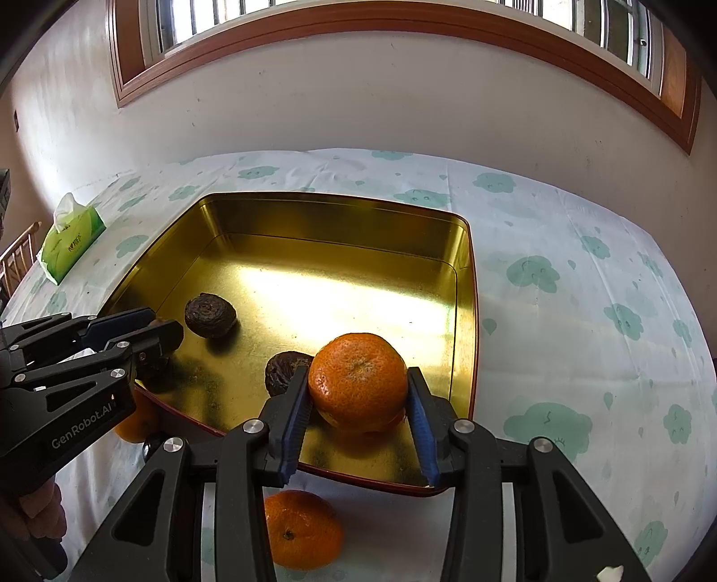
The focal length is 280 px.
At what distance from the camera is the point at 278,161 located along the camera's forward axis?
37.6 centimetres

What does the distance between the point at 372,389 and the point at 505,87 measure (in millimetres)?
536

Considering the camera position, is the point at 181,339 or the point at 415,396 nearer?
the point at 415,396

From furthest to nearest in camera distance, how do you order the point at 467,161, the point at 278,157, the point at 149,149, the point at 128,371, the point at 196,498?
the point at 149,149
the point at 467,161
the point at 278,157
the point at 128,371
the point at 196,498

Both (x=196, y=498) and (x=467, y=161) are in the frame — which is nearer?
(x=196, y=498)

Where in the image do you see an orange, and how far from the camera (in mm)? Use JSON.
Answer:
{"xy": [357, 378], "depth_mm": 97}

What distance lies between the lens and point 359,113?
43.7 cm

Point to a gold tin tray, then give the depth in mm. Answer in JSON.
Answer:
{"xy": [341, 224], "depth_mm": 221}

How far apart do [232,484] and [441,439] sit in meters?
0.058

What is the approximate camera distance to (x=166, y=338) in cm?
13.1

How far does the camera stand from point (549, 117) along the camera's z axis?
0.329m

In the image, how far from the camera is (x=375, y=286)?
0.206 metres

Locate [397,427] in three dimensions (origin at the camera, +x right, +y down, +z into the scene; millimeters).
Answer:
(21, 68, 140)

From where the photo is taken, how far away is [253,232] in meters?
0.250

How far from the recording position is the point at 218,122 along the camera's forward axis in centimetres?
49.3

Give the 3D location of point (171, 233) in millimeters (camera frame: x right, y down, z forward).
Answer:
(-159, -60, 190)

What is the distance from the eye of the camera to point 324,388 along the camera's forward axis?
0.098 meters

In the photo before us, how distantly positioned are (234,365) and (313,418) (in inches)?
2.54

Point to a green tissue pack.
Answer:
(70,240)

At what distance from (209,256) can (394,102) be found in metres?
0.424
